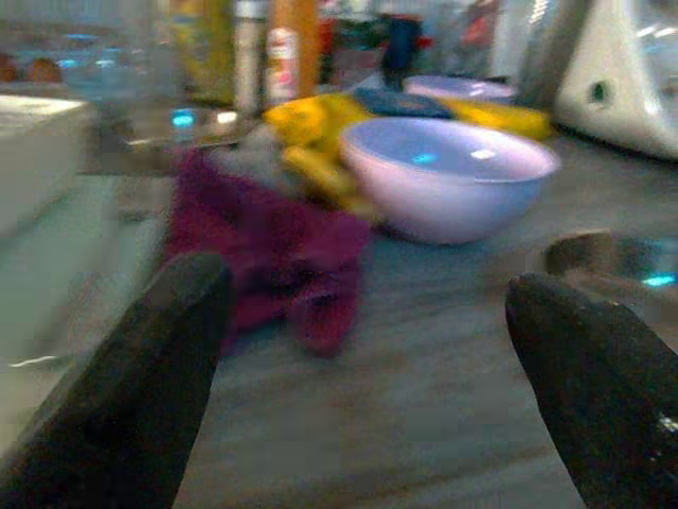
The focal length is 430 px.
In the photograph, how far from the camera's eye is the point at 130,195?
10.94 inches

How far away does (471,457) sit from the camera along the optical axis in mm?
160

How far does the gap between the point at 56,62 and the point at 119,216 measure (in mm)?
388

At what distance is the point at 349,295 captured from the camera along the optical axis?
221 mm

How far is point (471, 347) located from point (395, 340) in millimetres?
38

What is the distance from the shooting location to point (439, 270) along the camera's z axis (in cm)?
26.9

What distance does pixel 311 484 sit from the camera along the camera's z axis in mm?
146

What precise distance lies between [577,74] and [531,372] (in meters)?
0.663

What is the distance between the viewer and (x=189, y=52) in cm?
54.7

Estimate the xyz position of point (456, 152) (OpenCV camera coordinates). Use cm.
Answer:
(8.7, -7.8, 33.5)

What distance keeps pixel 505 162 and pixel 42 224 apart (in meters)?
0.298

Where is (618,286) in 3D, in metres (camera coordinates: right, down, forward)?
(0.161, 0.021, 0.251)

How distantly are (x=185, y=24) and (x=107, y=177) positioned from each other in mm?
328

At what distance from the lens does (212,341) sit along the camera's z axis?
86 mm

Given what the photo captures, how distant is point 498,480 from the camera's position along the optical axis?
0.152 m

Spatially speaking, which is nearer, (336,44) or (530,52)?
(336,44)

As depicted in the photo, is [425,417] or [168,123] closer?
[425,417]

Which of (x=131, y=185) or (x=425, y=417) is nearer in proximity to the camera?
(x=425, y=417)

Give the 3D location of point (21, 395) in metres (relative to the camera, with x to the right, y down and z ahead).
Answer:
(-0.108, 0.048, 0.142)

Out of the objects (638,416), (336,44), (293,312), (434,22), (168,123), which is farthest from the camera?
(434,22)

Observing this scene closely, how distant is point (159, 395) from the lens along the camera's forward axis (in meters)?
0.064

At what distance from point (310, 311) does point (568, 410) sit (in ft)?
0.459

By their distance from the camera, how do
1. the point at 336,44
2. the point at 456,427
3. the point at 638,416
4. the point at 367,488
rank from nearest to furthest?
the point at 638,416, the point at 367,488, the point at 456,427, the point at 336,44
